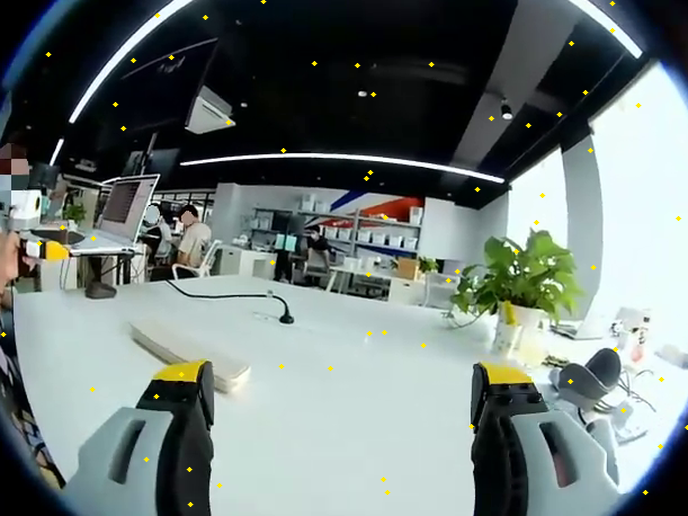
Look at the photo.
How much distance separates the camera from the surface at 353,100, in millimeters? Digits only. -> 2590
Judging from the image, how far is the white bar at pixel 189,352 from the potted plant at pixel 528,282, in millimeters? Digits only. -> 802
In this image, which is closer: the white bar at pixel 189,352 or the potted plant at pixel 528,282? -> white bar
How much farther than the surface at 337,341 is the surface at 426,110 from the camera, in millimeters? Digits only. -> 2015
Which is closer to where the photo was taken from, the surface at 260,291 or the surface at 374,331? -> surface at 374,331
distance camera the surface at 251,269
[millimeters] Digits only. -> 3614
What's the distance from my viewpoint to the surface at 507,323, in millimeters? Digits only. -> 501
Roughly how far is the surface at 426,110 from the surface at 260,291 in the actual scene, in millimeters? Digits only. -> 2959
